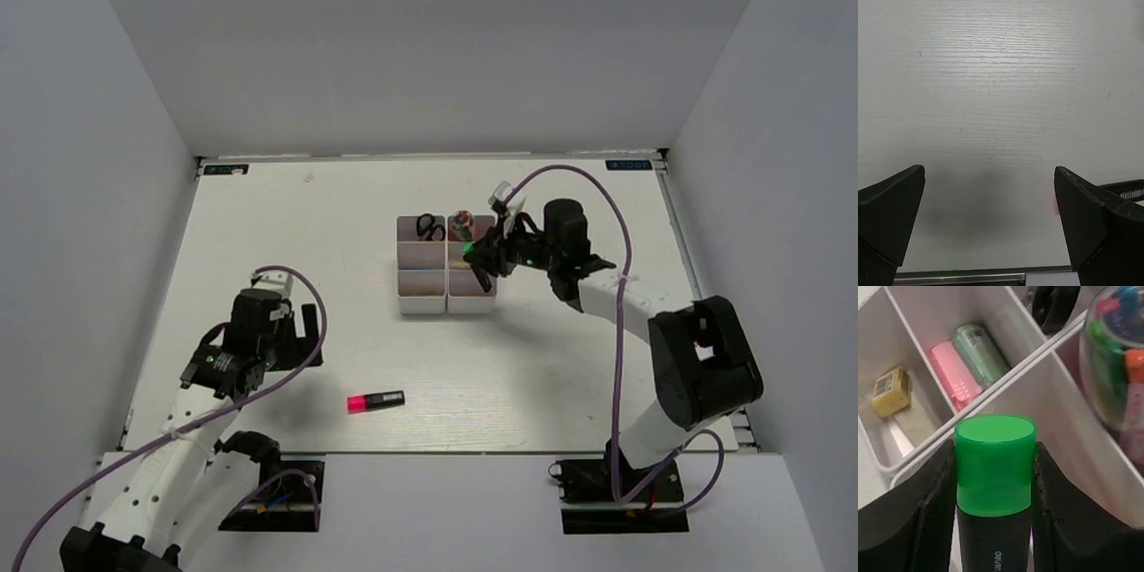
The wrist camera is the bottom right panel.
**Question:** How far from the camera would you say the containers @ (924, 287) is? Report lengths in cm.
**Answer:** Around 26 centimetres.

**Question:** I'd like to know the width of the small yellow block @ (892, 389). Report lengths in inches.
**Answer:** Around 1 inch.

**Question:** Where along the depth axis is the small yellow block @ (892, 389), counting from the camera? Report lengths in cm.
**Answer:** Around 28 centimetres.

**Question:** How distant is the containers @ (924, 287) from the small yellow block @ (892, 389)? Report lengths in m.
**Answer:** Around 0.07 metres.

